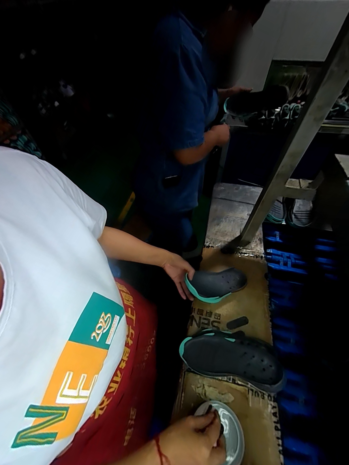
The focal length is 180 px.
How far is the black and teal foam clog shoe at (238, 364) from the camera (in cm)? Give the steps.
Edges: (180, 345), (284, 373)
True span across the line of sight ≈ 28.6 cm
Apparent span = √((284 − 180)² + (373 − 345)²) = 108 px
Distance = focal length × true span / apparent span = 180 × 28.6 / 108 = 47.7 cm
